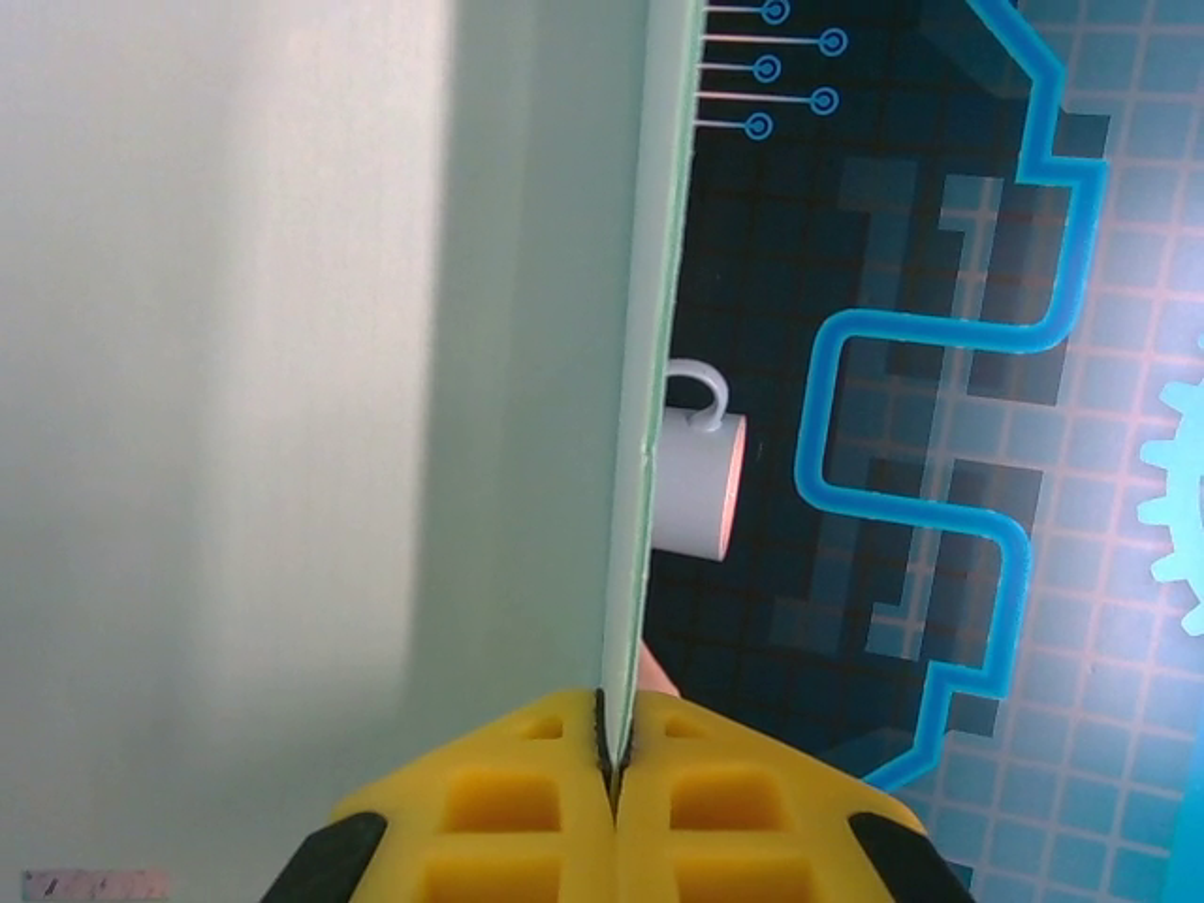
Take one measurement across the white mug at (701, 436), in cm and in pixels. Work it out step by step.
Physical span: about 10.2 cm
Opposite edges: (687, 554), (710, 368)
Span in pixels = sqrt((710 - 687)^2 + (554 - 368)^2) = 187 px
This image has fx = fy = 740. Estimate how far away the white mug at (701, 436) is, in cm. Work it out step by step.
Depth = focal length * physical span / span in pixels = 740 * 10.2 / 187 = 40.4 cm
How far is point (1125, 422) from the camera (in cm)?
44.4
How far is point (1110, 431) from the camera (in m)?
0.446
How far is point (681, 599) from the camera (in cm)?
51.0
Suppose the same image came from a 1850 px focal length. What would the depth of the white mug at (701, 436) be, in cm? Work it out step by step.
Depth = focal length * physical span / span in pixels = 1850 * 10.2 / 187 = 100.9 cm
